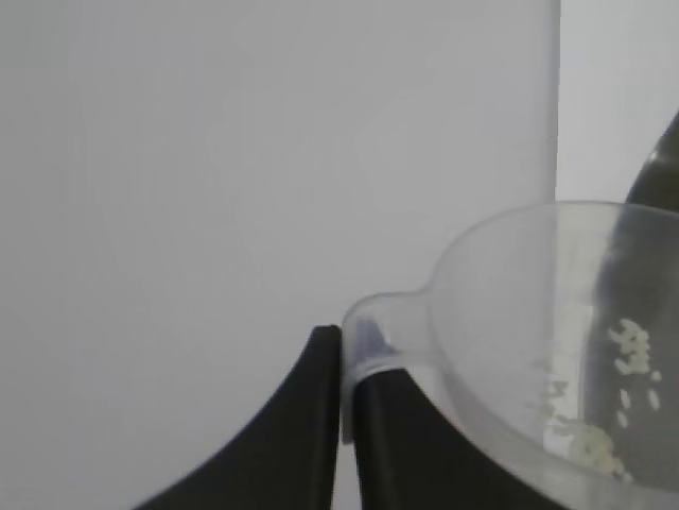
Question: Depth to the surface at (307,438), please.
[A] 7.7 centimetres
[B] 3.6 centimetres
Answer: A

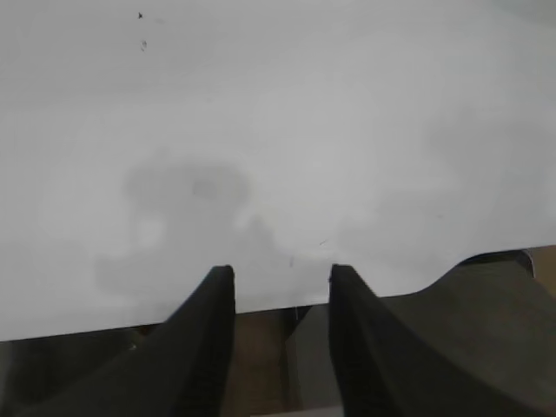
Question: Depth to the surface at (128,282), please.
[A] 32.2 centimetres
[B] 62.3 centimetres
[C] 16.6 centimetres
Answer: A

